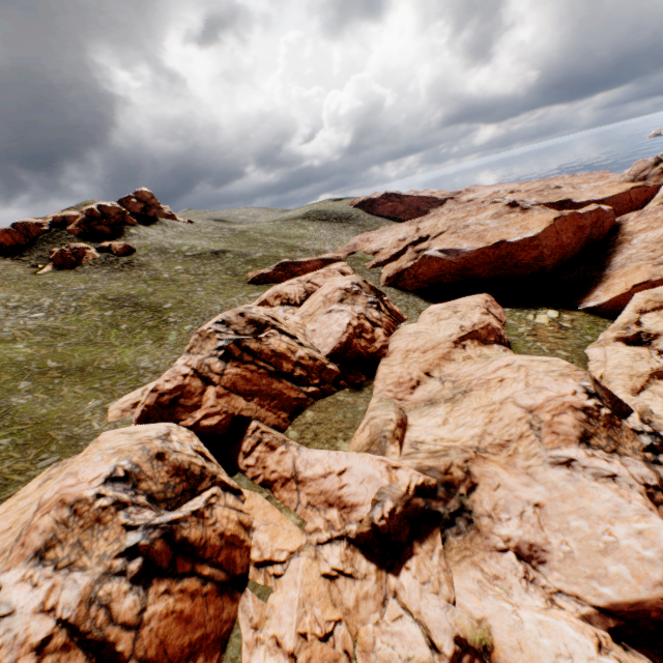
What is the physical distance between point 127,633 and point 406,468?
1532 cm

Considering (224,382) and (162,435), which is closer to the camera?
(162,435)

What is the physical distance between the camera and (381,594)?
16.7 meters

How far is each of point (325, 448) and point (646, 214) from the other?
6604cm

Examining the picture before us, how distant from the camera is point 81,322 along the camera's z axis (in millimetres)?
41094

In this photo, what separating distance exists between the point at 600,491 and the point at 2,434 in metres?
39.5

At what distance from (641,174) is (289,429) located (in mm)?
99104

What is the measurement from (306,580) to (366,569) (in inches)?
129

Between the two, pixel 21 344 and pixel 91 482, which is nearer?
pixel 91 482

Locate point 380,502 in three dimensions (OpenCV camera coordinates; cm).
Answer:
(284, 989, 1912)

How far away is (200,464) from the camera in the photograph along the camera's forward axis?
65.8 feet

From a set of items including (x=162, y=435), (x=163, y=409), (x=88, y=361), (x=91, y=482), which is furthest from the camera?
(x=88, y=361)

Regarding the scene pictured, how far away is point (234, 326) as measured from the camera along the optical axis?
1232 inches

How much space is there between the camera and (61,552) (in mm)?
14008

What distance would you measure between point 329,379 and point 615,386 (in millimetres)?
24708

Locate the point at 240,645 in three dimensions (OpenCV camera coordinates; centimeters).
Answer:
(-421, 1461, 1541)

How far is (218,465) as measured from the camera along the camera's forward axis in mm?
22844

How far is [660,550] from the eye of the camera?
14.4 m

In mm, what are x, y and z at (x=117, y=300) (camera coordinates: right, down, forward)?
(-29846, -4264, 46250)

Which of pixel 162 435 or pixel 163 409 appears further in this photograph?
pixel 163 409

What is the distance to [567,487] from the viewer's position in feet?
58.6

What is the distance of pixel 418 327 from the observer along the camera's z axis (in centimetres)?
3706

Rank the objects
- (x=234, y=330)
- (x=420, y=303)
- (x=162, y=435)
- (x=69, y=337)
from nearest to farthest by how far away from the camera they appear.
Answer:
(x=162, y=435) < (x=234, y=330) < (x=69, y=337) < (x=420, y=303)
